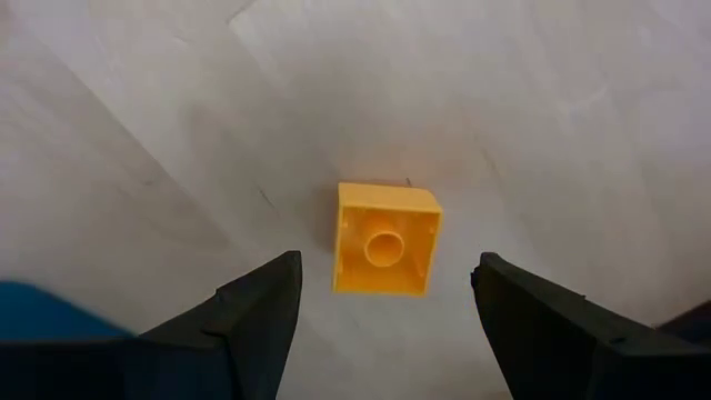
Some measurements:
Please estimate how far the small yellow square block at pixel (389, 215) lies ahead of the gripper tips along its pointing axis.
Roughly 0.8 cm.
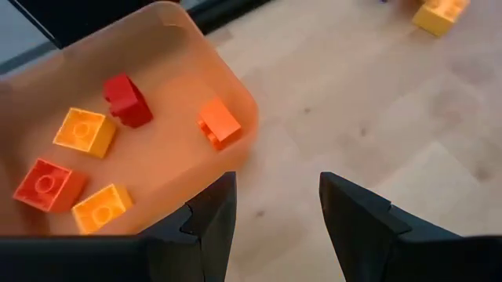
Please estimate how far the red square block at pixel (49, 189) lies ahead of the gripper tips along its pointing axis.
Roughly 6.4 cm.
